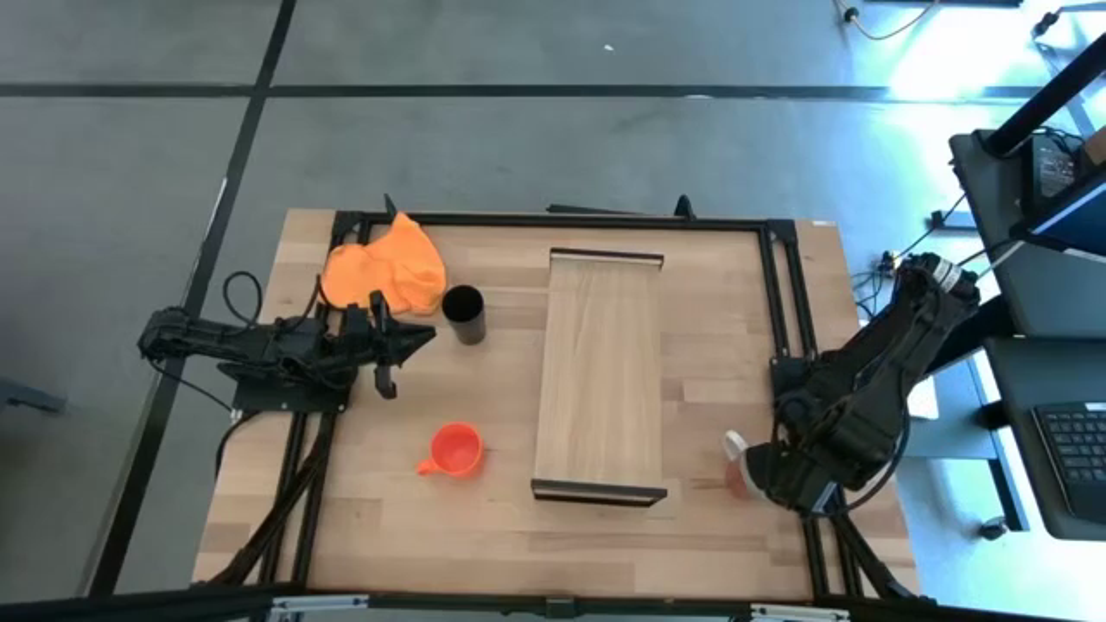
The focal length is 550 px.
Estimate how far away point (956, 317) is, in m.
0.640
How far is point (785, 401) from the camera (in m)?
0.806
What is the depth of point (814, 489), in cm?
66.2
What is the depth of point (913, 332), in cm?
64.5
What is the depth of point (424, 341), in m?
0.889
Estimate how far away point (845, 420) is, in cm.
62.6
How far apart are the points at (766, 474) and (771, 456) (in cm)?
2.6
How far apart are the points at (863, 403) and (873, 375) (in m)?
0.049
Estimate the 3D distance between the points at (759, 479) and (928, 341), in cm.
29.2
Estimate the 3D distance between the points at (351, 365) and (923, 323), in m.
0.790
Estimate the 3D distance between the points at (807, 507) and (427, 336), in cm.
58.8
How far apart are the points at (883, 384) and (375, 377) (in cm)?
67.6
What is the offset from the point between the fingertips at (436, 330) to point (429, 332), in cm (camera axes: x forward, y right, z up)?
-0.9, -0.9, -0.2
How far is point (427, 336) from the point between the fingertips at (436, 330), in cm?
1.9
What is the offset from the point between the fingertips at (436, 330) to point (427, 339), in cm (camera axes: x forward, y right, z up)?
-0.7, -1.3, -1.4
